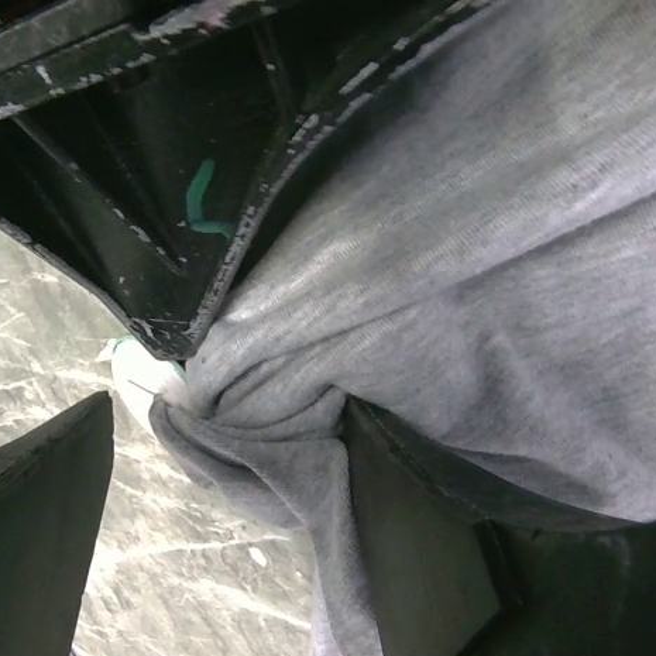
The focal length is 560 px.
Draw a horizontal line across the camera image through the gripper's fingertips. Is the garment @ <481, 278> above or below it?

above

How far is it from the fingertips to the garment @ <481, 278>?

7.1 cm

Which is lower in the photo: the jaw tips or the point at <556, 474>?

the point at <556, 474>

